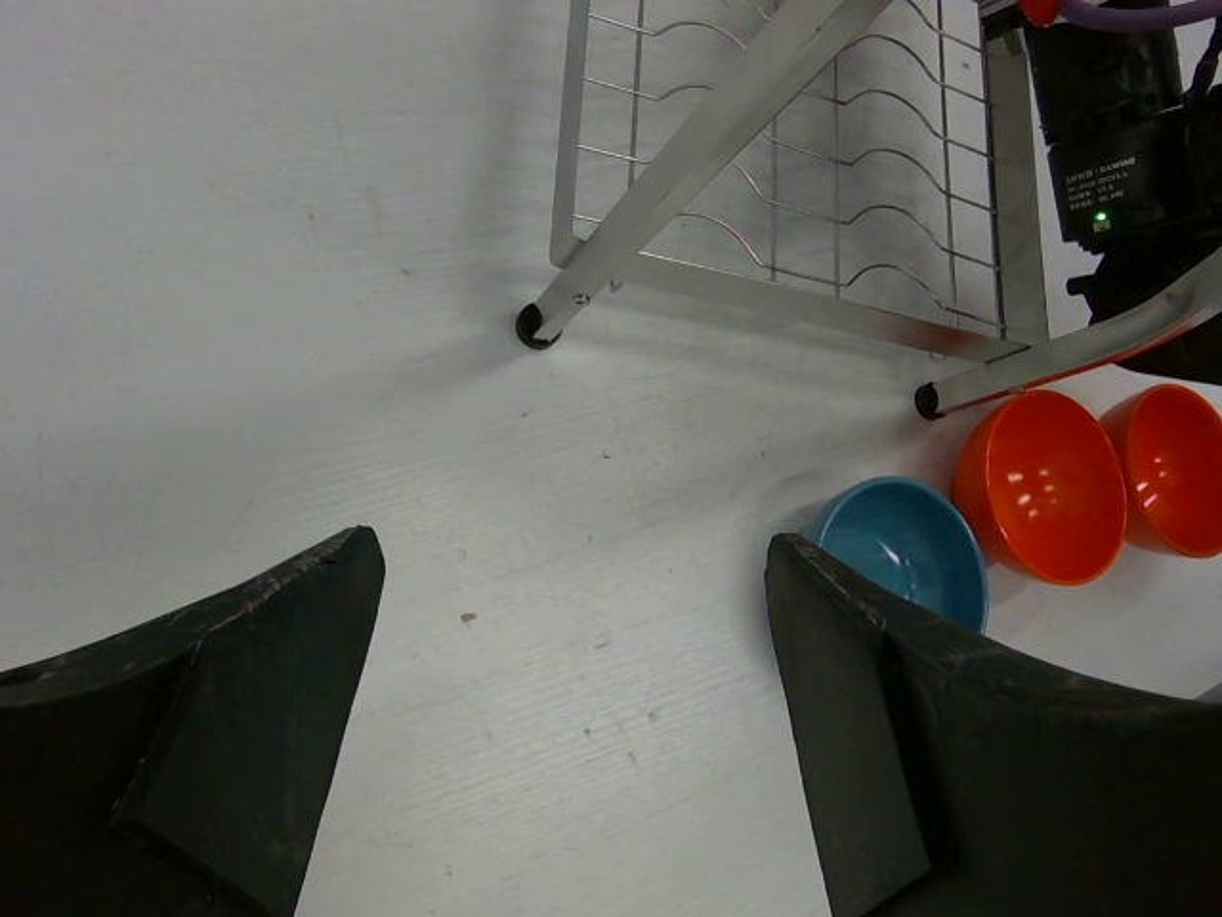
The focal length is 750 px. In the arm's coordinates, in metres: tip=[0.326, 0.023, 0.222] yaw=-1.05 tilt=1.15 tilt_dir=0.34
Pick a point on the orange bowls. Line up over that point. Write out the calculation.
Orange bowls: at (1041, 488)
Going straight down, the gripper lands at: (418, 599)
Error right in the image ≈ 0.366 m
Error up in the image ≈ 0.074 m
Image right, in the arm's axes = (cos(yaw), sin(yaw)) = (cos(-1.05), sin(-1.05)) = (0.498, -0.867)
Image up, in the arm's axes = (-sin(yaw), cos(yaw)) = (0.867, 0.498)
Move = error right × image right + error up × image up = 0.366 × (0.498, -0.867) + 0.074 × (0.867, 0.498) = (0.246, -0.280) m
Goal = tip + move = (0.326, 0.023) + (0.246, -0.280) = (0.572, -0.257) m
Distance to move = √(0.246² + (-0.280)²) = 0.373 m
Lined up to begin with (within 0.02 m)? 0.373 ≥ 0.02, so no
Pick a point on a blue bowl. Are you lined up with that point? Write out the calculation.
Blue bowl: at (898, 554)
Going straight down, the gripper lands at: (418, 599)
Error right in the image ≈ 0.268 m
Error up in the image ≈ 0.031 m
Image right, in the arm's axes = (cos(yaw), sin(yaw)) = (cos(-1.05), sin(-1.05)) = (0.498, -0.867)
Image up, in the arm's axes = (-sin(yaw), cos(yaw)) = (0.867, 0.498)
Move = error right × image right + error up × image up = 0.268 × (0.498, -0.867) + 0.031 × (0.867, 0.498) = (0.160, -0.217) m
Goal = tip + move = (0.326, 0.023) + (0.160, -0.217) = (0.486, -0.194) m
Distance to move = √(0.160² + (-0.217)²) = 0.270 m
Lined up (within 0.02 m)? 0.270 ≥ 0.02, so no
